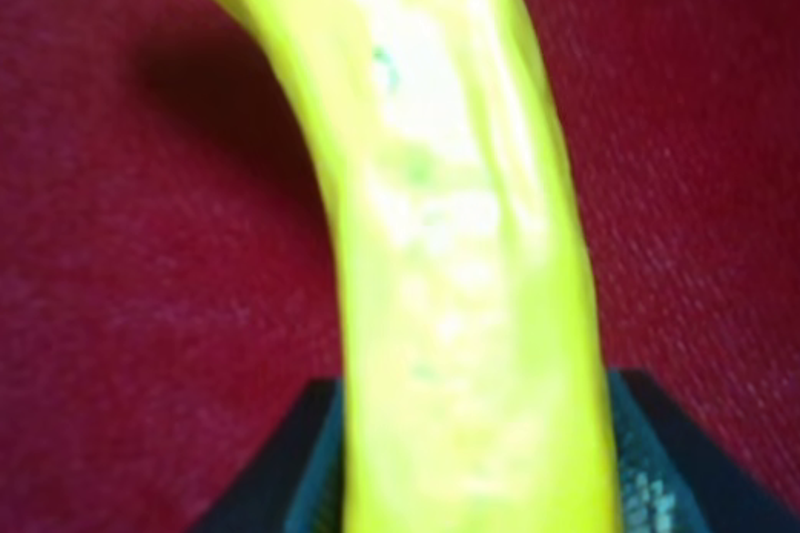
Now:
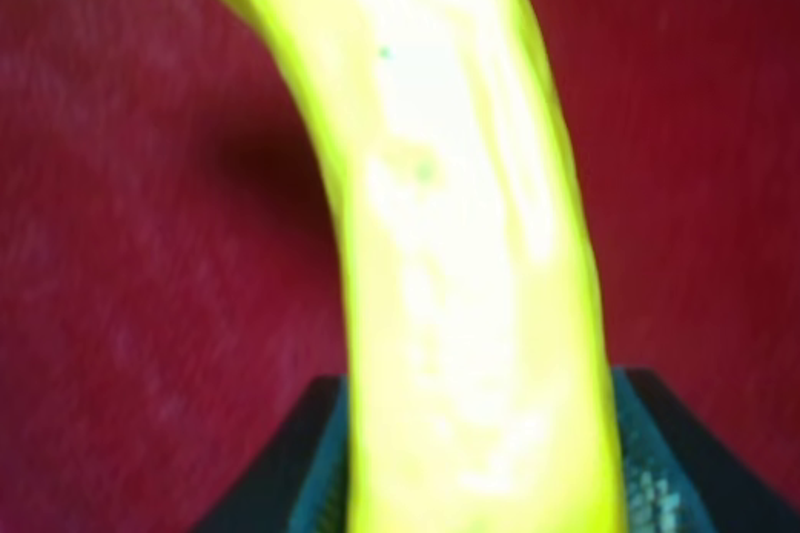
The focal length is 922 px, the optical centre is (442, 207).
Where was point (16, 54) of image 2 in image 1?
out of view
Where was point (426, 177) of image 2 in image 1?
moved
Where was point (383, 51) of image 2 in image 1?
moved
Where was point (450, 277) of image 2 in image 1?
moved
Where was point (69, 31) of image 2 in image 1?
out of view
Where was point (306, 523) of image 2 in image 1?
on the gripper
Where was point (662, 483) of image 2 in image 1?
on the gripper
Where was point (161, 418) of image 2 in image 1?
out of view
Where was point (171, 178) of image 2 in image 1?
out of view
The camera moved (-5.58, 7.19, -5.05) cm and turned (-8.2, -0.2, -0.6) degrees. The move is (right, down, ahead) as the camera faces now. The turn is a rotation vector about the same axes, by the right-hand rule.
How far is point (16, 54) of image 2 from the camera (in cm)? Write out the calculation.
In image 1: out of view, so can't triangulate
Estimated depth ≈ 21.7 cm
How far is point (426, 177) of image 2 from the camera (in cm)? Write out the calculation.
In image 1: it moved, so can't triangulate
Estimated depth ≈ 9.2 cm
